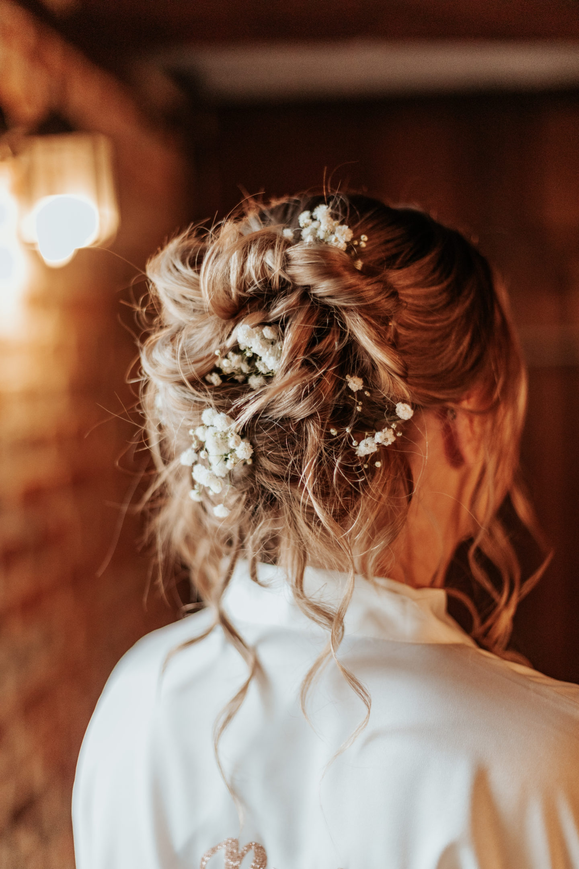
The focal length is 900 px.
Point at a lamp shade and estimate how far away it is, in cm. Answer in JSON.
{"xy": [67, 194], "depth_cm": 101.1}
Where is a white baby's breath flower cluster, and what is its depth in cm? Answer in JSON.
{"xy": [214, 455], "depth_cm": 59.1}
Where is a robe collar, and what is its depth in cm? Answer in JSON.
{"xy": [362, 611], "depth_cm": 61.5}
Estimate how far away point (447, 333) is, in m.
0.664
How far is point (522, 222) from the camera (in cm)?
141.2
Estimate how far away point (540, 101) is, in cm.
139.2
